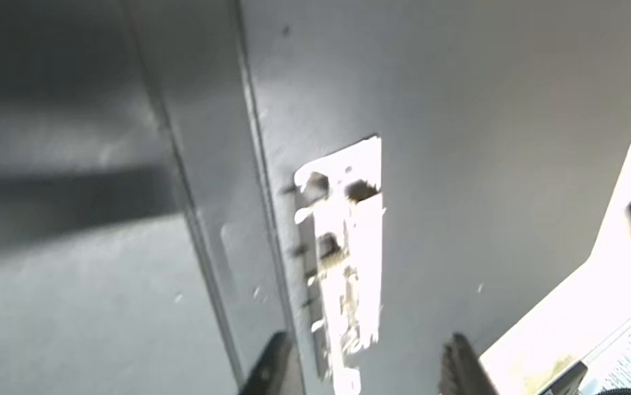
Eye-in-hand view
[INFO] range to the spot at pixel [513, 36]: 13.9 centimeters
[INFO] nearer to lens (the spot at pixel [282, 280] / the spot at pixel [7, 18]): the spot at pixel [7, 18]
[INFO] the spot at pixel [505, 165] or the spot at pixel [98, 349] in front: the spot at pixel [98, 349]
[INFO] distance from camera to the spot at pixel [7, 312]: 10.9 centimeters
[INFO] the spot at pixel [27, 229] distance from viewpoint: 10.1 centimeters
